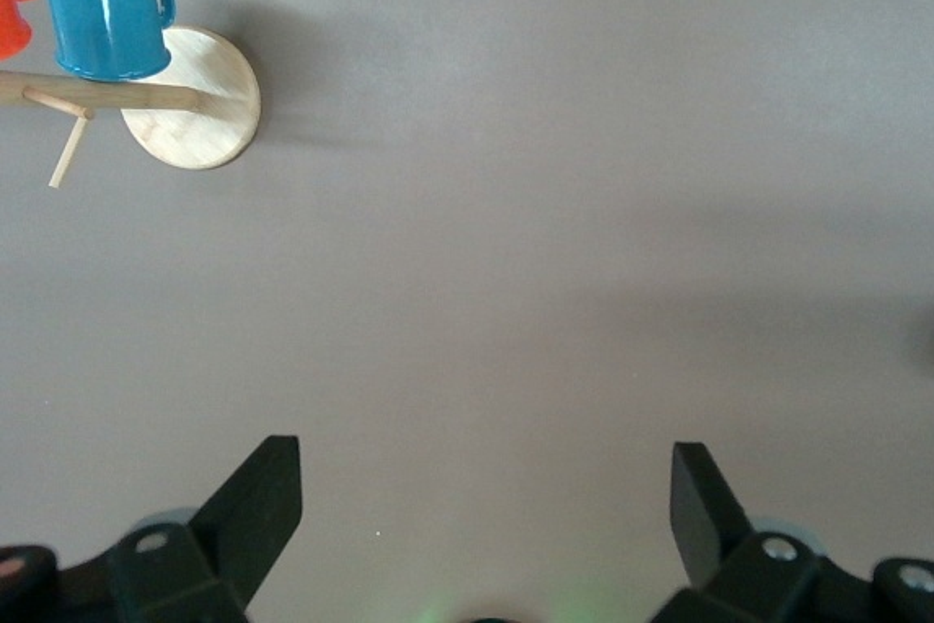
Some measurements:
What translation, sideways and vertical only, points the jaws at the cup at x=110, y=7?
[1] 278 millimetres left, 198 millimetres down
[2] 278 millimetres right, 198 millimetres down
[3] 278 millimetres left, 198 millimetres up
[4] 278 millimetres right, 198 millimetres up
[3] 278 millimetres left, 198 millimetres up
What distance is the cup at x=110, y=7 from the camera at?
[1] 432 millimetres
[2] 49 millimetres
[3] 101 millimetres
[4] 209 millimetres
[1] 432 millimetres
